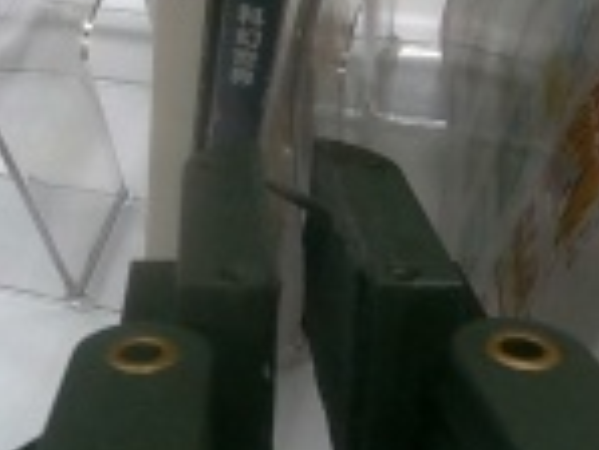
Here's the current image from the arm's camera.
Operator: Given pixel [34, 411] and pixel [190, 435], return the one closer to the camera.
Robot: The closer one is pixel [190, 435].
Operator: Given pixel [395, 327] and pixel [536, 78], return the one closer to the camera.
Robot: The closer one is pixel [395, 327].
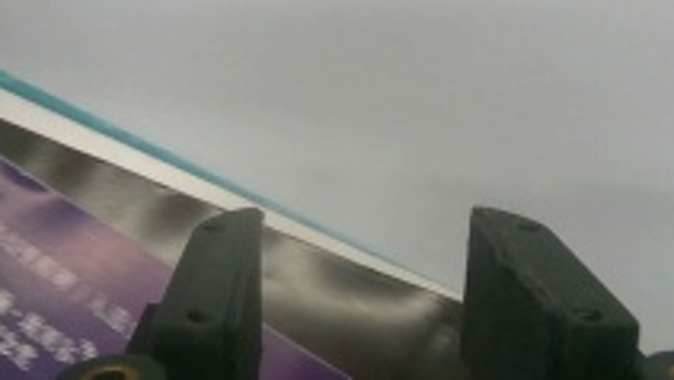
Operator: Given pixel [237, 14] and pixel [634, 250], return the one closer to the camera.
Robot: The closer one is pixel [634, 250].
